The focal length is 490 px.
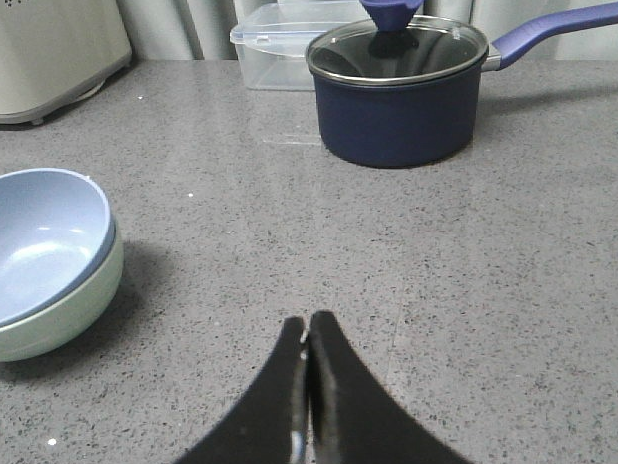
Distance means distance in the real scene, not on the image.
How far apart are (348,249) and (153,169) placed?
0.810 ft

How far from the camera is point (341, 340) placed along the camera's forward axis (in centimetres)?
9.9

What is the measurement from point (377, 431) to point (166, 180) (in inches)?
18.02

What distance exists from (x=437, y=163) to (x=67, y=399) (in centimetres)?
35.1

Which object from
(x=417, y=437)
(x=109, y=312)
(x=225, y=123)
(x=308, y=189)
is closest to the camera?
(x=417, y=437)

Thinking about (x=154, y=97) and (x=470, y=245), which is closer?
(x=470, y=245)

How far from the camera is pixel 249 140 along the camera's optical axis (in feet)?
1.762

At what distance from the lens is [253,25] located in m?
0.606

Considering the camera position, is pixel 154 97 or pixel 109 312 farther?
pixel 154 97

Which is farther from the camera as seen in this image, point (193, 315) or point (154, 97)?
point (154, 97)

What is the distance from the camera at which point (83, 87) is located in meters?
0.672

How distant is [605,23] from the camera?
0.436 meters

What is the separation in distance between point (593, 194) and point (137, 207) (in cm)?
39.4

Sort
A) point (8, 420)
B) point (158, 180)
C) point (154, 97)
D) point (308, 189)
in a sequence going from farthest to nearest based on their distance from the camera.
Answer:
point (154, 97) → point (158, 180) → point (308, 189) → point (8, 420)

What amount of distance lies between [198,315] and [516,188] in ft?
0.914

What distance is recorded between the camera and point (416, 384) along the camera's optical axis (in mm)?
286

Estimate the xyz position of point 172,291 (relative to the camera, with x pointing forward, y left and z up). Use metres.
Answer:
(0.368, 0.102, -0.045)

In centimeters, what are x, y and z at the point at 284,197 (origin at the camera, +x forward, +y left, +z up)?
(44.6, 2.3, 3.2)

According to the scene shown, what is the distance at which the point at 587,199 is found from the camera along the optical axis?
1.292 feet

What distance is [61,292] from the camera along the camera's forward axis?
0.292 m

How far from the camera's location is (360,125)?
0.439 metres

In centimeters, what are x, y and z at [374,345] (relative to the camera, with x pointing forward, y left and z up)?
(31.0, -4.1, -7.1)

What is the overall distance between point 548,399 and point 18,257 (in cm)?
37.1
